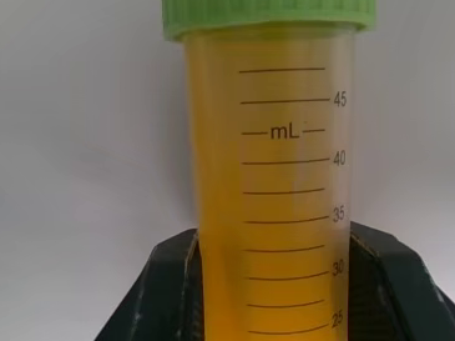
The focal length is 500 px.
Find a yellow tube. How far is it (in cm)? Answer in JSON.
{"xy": [272, 85], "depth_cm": 7.1}
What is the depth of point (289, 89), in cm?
7.2
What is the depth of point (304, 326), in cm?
8.0
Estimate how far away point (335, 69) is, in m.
0.07
